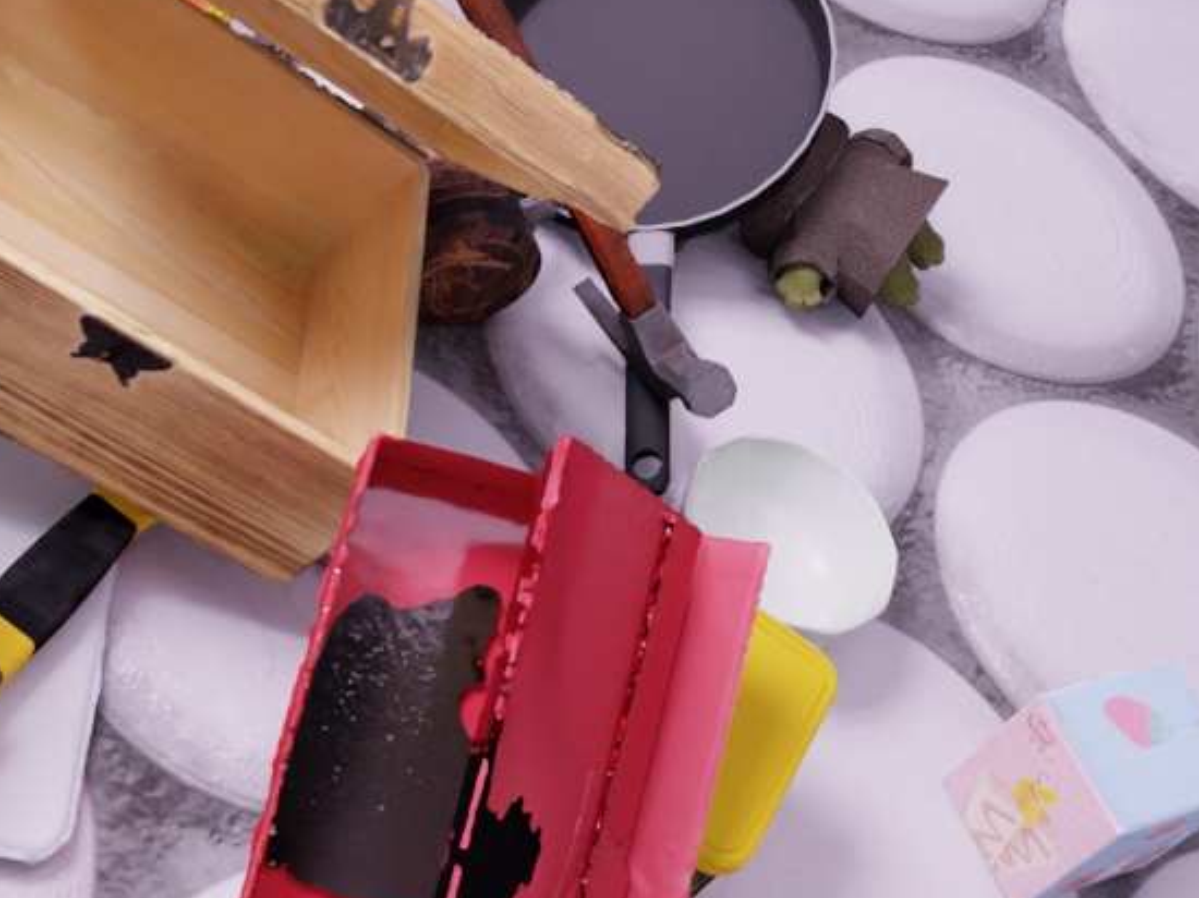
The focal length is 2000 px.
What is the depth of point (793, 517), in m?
0.98
